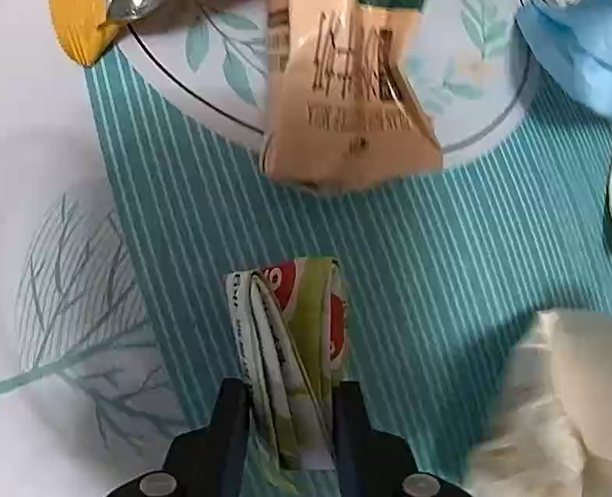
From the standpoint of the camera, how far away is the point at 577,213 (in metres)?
0.220

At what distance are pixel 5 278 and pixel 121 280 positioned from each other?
0.042m

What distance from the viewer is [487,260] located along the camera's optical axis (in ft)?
0.657

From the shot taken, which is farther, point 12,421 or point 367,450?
point 12,421

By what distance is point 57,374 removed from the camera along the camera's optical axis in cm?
14.1

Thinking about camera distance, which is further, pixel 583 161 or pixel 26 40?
pixel 583 161

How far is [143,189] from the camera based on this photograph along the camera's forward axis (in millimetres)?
161

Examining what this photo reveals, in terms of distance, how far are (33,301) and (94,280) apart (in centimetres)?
2.3

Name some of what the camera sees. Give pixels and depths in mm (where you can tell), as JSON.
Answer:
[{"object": "flattened carton", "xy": [352, 88]}, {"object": "folded packet", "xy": [297, 353], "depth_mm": 113}, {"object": "striped runner", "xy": [181, 213], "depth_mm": 164}, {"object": "plate", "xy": [492, 119], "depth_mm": 212}, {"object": "face mask", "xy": [609, 49]}]

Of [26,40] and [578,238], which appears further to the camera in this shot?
[578,238]

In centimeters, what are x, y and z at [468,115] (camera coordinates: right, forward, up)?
(7.5, 20.7, 6.2)

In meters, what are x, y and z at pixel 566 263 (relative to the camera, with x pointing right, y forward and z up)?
(0.130, 0.214, -0.007)

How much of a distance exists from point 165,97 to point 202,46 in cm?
2.8

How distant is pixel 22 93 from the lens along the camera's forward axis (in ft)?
0.488

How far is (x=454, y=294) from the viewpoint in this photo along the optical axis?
0.193 metres

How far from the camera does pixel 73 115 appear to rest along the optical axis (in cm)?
15.5

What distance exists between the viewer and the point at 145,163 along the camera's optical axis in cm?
16.2

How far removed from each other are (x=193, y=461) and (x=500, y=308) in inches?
6.16
